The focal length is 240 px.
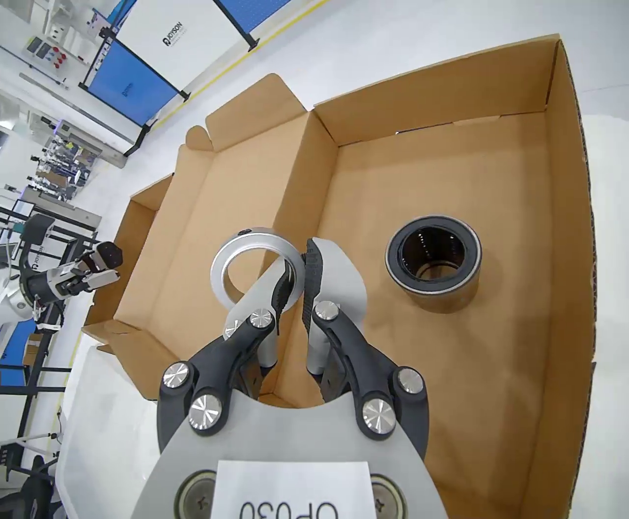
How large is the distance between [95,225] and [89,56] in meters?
2.405

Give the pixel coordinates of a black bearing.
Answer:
[442,301]

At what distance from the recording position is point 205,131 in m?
0.368

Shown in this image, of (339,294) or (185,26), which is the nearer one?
(339,294)

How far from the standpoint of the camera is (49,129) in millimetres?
3436

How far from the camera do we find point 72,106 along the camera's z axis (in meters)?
3.169

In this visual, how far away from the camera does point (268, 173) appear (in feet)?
0.905

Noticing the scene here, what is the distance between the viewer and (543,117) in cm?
17.6

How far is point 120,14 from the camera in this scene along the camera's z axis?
89.41 inches

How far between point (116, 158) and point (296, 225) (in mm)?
4963

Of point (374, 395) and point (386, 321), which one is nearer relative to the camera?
point (374, 395)

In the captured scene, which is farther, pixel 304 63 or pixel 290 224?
pixel 304 63

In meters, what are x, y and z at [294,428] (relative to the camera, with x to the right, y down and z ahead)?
(-0.002, 0.042, 0.058)

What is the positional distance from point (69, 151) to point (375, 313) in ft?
18.641

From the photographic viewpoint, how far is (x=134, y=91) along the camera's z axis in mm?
3083

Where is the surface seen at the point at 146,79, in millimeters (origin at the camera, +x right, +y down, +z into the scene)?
(-2005, -2305, 2900)

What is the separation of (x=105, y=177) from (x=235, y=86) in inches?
126.21

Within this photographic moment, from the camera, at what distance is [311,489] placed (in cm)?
4.7

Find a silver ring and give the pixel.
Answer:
(256,242)
